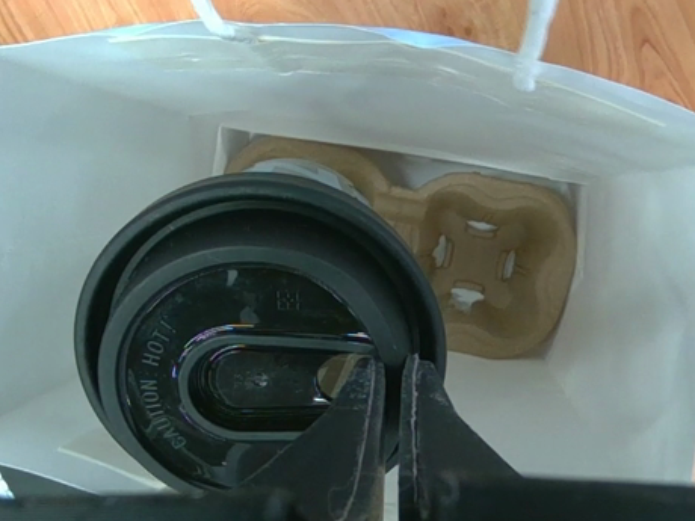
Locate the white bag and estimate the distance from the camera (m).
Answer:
(43, 160), 0.211 m

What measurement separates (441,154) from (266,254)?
0.255 metres

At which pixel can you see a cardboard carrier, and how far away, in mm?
(488,251), 422 mm

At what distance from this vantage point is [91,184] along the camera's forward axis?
0.242 meters

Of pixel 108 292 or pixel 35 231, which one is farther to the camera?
pixel 35 231

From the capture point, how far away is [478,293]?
42.6cm

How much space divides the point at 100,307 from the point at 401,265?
71 mm

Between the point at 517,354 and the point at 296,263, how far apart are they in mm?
283

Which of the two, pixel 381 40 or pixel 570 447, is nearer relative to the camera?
pixel 381 40

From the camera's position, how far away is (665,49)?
1.298 ft

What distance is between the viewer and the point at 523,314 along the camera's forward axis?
400 millimetres

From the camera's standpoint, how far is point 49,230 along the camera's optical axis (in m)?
0.220

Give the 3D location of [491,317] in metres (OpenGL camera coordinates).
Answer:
(0.093, -0.037, -0.413)

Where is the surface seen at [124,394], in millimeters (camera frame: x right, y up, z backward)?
(-51, -31, -153)

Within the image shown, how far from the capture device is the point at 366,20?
1.373 ft

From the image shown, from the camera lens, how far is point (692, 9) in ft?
1.283

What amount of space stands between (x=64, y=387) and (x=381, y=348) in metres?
0.145

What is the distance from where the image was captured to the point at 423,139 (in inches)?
13.39

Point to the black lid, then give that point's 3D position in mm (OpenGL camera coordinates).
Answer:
(240, 387), at (-25, -31, -157)

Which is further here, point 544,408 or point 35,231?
point 544,408
